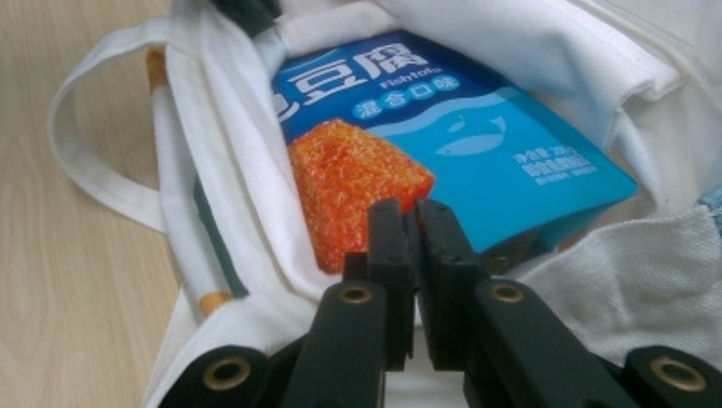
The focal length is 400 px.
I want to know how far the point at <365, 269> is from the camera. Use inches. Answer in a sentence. The z-distance from the camera to the point at <365, 269> is 3.2 inches.
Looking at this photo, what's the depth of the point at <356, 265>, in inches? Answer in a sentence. The distance between the lens and the point at <356, 265> is 3.3 inches.
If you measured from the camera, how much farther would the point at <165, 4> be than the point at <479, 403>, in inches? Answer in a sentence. Along the optical axis, the point at <165, 4> is offset behind the point at <479, 403> by 13.1 inches.
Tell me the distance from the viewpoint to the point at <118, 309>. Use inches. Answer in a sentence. The point at <118, 309> lies at roughly 8.8 inches from the camera.
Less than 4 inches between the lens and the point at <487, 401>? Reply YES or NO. YES
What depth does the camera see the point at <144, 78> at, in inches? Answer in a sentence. The point at <144, 78> lies at roughly 13.2 inches from the camera.
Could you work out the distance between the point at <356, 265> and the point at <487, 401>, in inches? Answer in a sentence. The straight-line distance between the point at <356, 265> and the point at <487, 401> is 1.4 inches.
